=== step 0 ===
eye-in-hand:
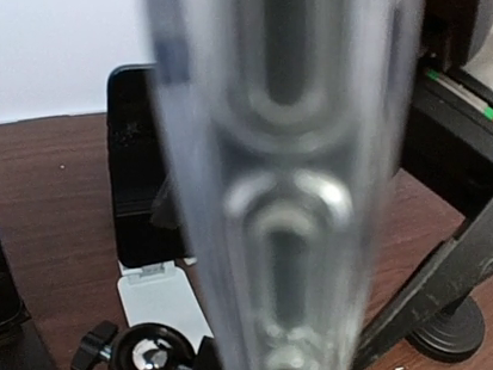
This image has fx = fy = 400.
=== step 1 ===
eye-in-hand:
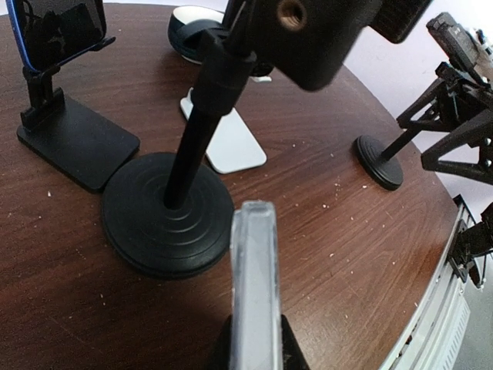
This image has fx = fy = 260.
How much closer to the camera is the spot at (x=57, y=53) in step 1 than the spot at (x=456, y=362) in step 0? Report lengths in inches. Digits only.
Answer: 7.8
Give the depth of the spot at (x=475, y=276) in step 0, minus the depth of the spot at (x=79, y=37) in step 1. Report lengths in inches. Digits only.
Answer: -1.5
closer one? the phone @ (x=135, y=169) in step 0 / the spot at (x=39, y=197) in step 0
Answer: phone @ (x=135, y=169) in step 0
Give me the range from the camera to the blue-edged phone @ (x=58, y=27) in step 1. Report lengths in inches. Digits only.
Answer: 4.2
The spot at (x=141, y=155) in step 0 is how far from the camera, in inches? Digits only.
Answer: 9.9
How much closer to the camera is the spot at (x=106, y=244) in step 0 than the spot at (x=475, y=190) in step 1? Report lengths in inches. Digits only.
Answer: 6.4
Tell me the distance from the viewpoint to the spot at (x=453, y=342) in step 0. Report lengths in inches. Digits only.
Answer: 12.7
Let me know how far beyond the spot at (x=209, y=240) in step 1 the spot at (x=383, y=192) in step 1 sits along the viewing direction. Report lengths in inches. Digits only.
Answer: 7.1
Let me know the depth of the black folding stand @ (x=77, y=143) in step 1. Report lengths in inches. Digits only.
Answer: 7.6
